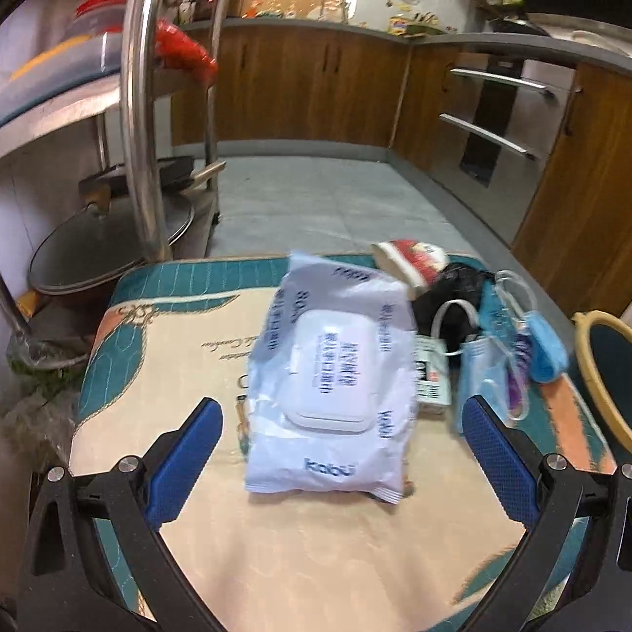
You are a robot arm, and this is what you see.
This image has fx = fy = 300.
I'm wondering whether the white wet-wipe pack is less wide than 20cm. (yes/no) Yes
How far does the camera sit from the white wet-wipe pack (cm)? 20.6
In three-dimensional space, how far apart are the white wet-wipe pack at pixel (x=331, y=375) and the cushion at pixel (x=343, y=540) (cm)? 11.5
